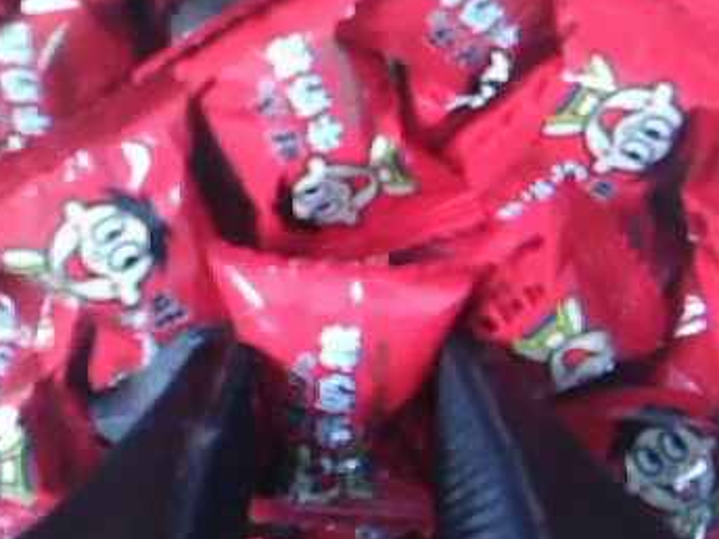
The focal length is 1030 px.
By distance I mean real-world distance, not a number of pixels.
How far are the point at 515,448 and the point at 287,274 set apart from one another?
0.032 metres

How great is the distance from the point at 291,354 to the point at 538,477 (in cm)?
3.4

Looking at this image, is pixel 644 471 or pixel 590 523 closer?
pixel 590 523

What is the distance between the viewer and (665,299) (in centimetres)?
12.9

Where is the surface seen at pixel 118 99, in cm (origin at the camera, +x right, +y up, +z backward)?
(-2.8, 1.9, -11.6)

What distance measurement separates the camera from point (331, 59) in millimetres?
113

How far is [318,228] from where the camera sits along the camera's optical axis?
0.414 ft

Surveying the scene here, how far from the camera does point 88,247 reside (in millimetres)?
115

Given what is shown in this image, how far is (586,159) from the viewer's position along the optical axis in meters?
0.119

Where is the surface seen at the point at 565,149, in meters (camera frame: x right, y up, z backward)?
(0.024, 0.014, -0.119)

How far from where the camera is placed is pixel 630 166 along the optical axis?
11.8cm

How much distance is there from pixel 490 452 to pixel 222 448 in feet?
0.079

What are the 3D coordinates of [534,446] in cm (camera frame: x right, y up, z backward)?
(1.5, -1.5, -9.3)

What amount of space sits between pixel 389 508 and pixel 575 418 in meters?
0.025

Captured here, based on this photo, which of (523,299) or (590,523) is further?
(523,299)

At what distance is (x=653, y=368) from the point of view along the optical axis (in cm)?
13.2

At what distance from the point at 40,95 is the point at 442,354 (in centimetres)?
5.3

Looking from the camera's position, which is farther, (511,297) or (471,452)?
(511,297)

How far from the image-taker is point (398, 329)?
11.2cm

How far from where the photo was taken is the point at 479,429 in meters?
0.097

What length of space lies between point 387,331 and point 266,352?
1.3cm
